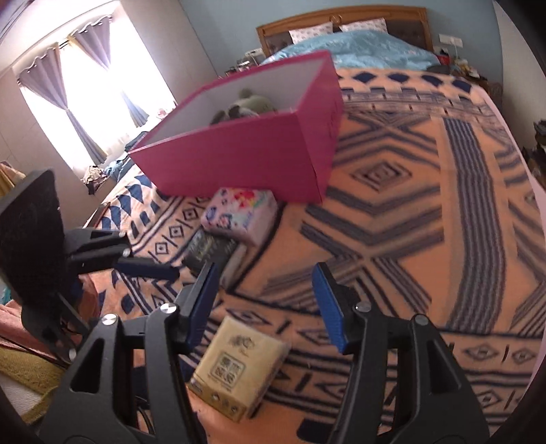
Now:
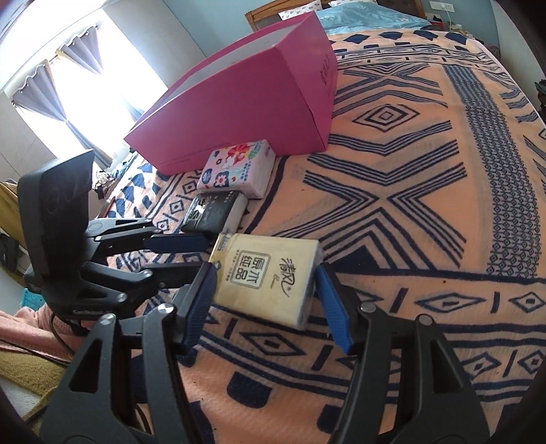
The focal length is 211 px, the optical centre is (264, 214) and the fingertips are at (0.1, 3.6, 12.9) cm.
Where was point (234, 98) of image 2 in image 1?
[247, 149]
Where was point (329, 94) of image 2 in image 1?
[332, 145]
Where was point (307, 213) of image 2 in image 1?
[299, 262]
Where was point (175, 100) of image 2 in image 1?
[187, 136]
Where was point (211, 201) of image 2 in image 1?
[213, 244]
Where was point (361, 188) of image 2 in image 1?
[348, 245]
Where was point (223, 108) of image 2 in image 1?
[234, 155]
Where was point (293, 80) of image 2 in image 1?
[305, 146]
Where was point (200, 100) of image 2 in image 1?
[212, 142]
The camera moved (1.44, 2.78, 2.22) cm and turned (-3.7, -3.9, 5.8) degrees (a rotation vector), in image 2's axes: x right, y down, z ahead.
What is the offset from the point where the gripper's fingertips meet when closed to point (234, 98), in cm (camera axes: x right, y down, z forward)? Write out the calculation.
Match in image 1: (247, 149)
Lens distortion: too large to triangulate
Estimated depth ≈ 15.7 cm
Right of the camera ≈ -2.5 cm
Down from the camera ≈ -9.7 cm
Offset = (right, down, depth) - fingertips = (-2.5, -9.7, 15.7) - (0.1, 3.6, 12.9) = (-2.6, -13.3, 2.8) cm
Between the fingers? no
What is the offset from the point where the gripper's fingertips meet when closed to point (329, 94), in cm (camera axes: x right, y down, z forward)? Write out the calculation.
Match in image 1: (332, 145)
Lens distortion: too large to triangulate
Estimated depth ≈ 20.2 cm
Right of the camera ≈ 7.4 cm
Down from the camera ≈ -13.6 cm
Offset = (right, down, depth) - fingertips = (7.4, -13.6, 20.2) - (0.1, 3.6, 12.9) = (7.3, -17.2, 7.3) cm
Between the fingers? no
